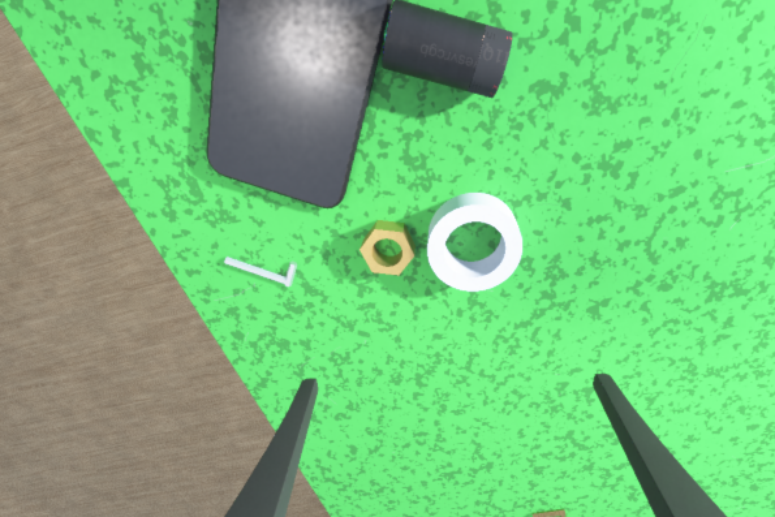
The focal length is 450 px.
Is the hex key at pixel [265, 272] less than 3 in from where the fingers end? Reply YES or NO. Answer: NO
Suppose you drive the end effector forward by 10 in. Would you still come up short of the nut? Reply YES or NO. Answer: NO
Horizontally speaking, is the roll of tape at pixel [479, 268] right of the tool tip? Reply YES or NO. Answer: YES
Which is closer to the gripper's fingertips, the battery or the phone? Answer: the battery
